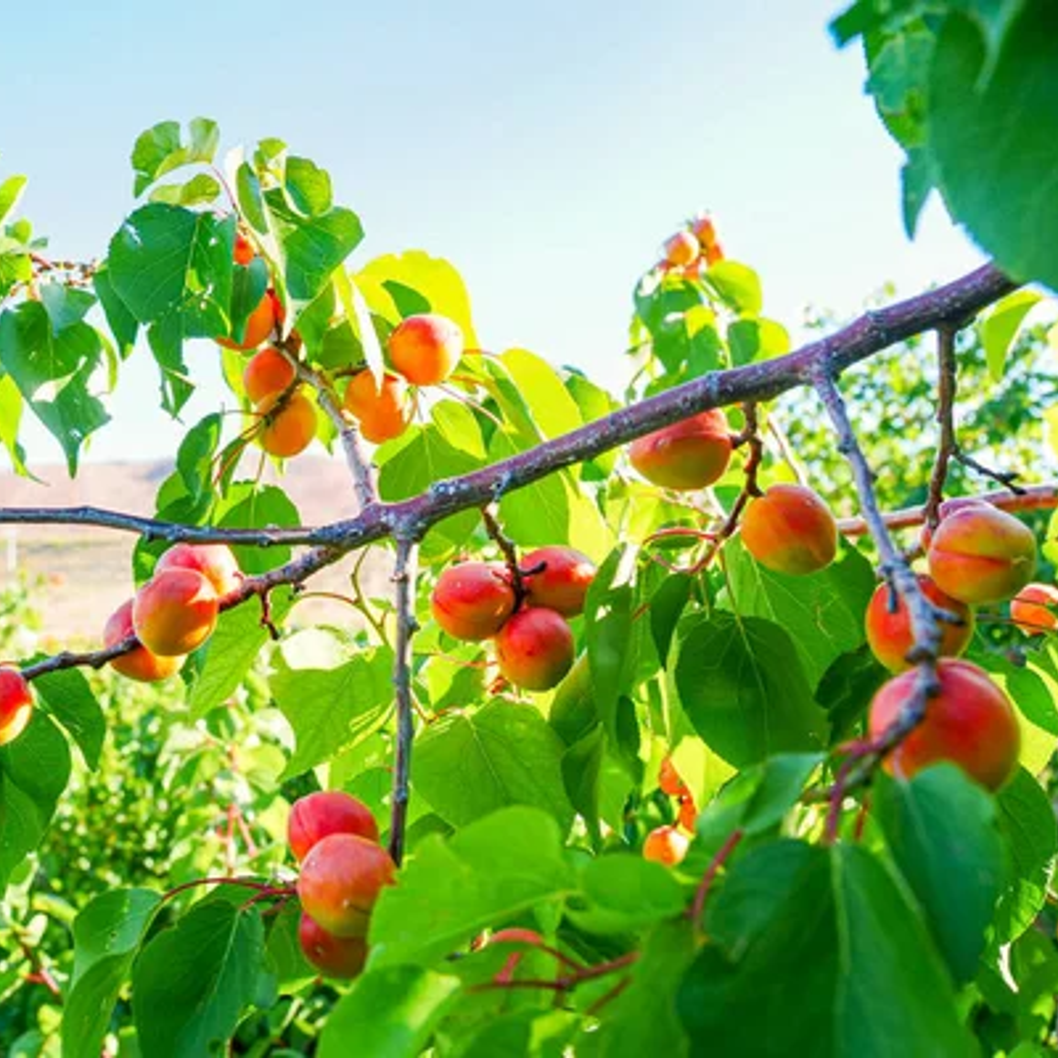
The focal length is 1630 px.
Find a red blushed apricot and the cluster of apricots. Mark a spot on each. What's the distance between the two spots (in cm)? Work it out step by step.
Red blushed apricot: at (953, 723), depth ≈ 52.7 cm
Cluster of apricots: at (337, 879), depth ≈ 66.4 cm
Difference across the image ≈ 21.6 cm
Depth difference = 66.4 - 52.7 = 13.7 cm
Distance = √(difference across the image² + depth difference²) = √(21.6² + 13.7²) = 25.6 cm
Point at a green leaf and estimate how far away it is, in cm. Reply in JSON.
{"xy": [945, 858], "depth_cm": 47.7}
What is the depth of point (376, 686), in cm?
95.0
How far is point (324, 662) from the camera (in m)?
0.939
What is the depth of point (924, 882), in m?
0.478
